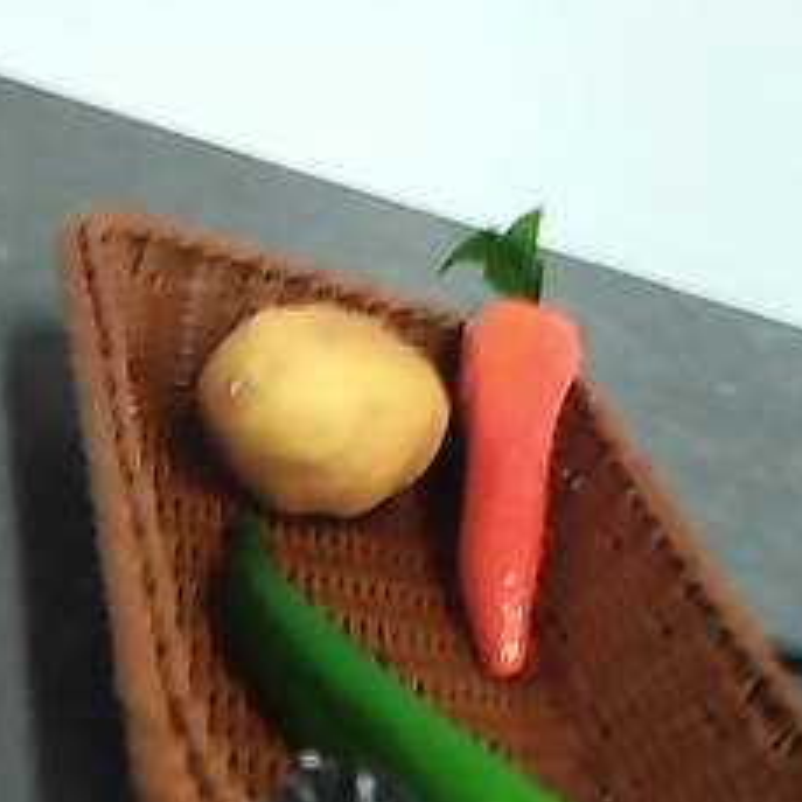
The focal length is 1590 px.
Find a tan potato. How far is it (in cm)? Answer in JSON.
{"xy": [327, 415], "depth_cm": 45.8}
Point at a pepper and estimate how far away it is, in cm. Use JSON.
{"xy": [341, 705], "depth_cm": 38.6}
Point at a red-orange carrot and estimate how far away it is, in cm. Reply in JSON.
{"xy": [513, 372], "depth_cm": 51.5}
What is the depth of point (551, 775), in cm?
43.7
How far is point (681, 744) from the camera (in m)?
0.43
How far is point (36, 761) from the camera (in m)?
0.37
